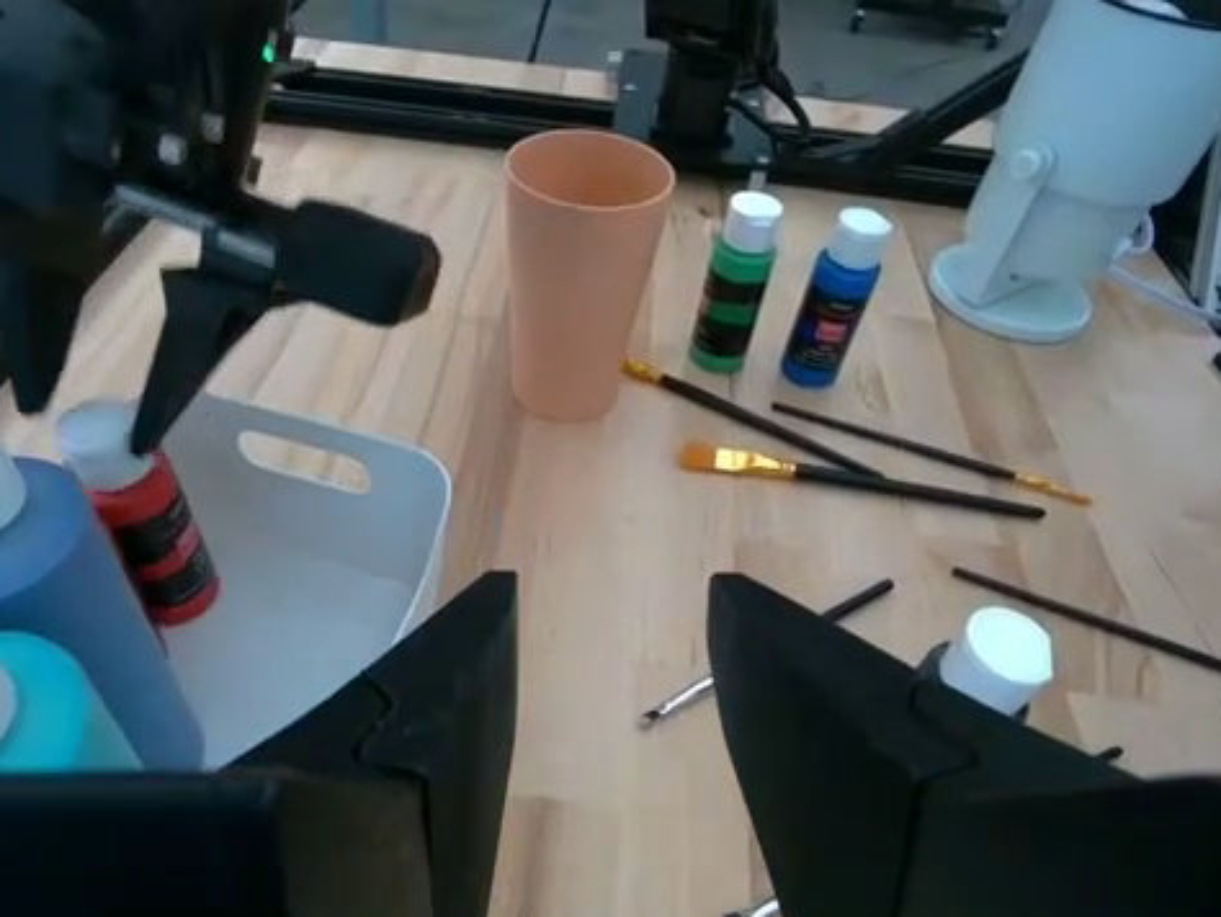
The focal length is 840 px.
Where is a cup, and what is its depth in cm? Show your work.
Position in the image: (591, 179)
Endpoints: (589, 130), (589, 418)
Apparent size = 418 − 130 = 288 px
Real size ≈ 14.4 cm
Distance = focal length × real size / apparent size = 840 × 14.4 / 288 = 42.0 cm
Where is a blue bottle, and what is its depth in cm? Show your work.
Position in the image: (848, 261)
Endpoints: (804, 384), (869, 210)
Apparent size = √((869 − 804)² + (384 − 210)²) = 186 px
Real size ≈ 10.0 cm
Distance = focal length × real size / apparent size = 840 × 10.0 / 186 = 45.2 cm
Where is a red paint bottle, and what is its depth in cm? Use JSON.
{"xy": [132, 485], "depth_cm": 28.1}
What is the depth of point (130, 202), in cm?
23.8
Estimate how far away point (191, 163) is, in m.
0.23
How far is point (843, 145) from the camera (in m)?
0.66
